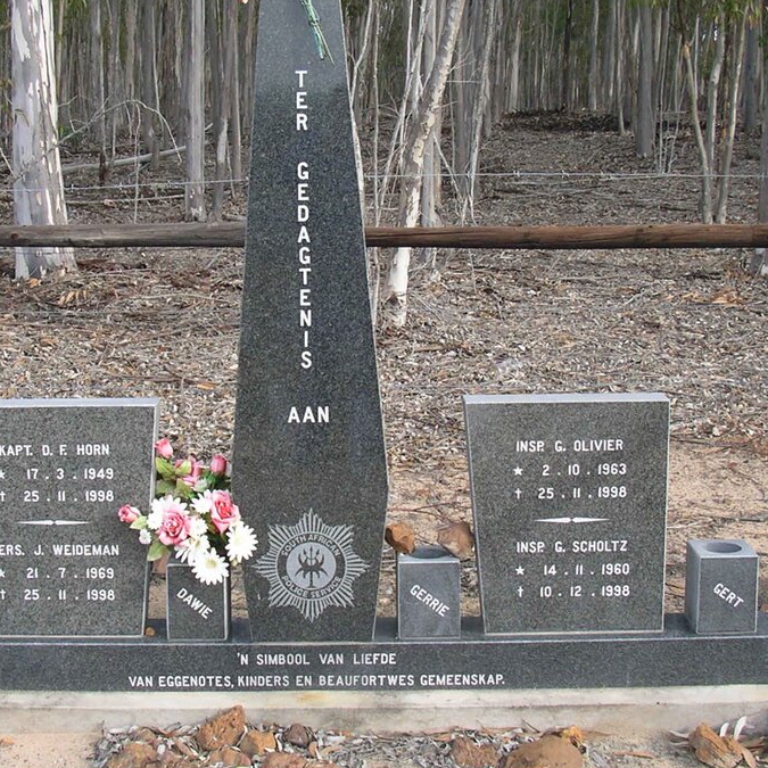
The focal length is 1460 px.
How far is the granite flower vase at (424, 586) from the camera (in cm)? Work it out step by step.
Edge pixels: (428, 545), (428, 640)
True span ≈ 24.5 cm
Span in pixels = 640 - 545 = 95 px
Distance from the camera = focal length × true span / span in pixels = 1460 × 24.5 / 95 = 376.5 cm
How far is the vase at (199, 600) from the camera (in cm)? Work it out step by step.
Edge pixels: (174, 560), (174, 642)
True span ≈ 20.8 cm
Span in pixels = 642 - 560 = 82 px
Distance from the camera = focal length × true span / span in pixels = 1460 × 20.8 / 82 = 370.3 cm
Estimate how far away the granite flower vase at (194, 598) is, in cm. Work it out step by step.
Edge pixels: (180, 563), (180, 642)
True span ≈ 20.3 cm
Span in pixels = 642 - 563 = 79 px
Distance from the camera = focal length × true span / span in pixels = 1460 × 20.3 / 79 = 375.2 cm
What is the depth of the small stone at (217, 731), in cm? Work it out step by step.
Edge pixels: (194, 740), (247, 721)
True span ≈ 13.6 cm
Span in pixels = √((247 - 194)² + (740 - 721)²) = 56 px
Distance from the camera = focal length × true span / span in pixels = 1460 × 13.6 / 56 = 354.6 cm
